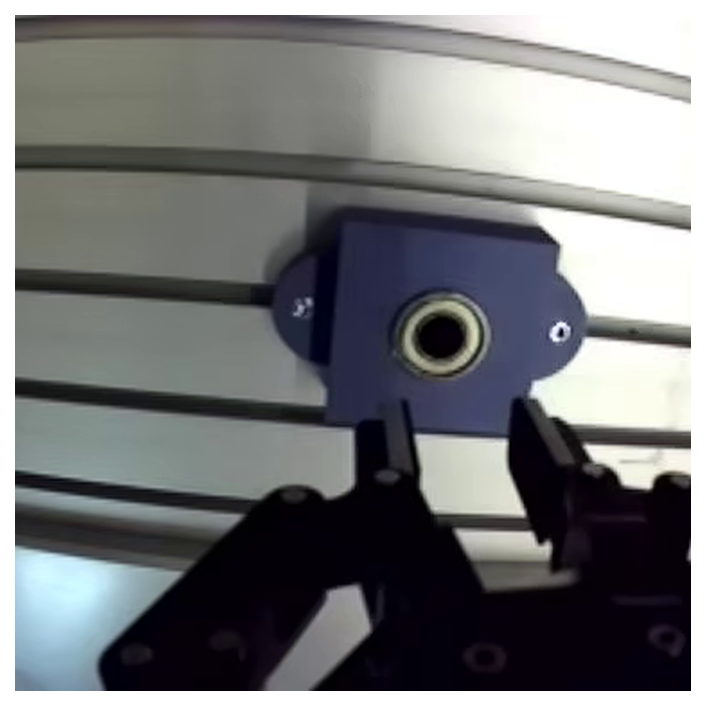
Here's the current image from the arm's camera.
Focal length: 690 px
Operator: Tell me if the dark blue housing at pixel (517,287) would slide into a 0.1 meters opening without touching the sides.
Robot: yes
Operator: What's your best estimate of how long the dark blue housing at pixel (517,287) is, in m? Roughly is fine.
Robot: 0.12
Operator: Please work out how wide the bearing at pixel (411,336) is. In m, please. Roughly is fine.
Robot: 0.03
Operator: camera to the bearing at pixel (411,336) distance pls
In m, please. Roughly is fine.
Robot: 0.24
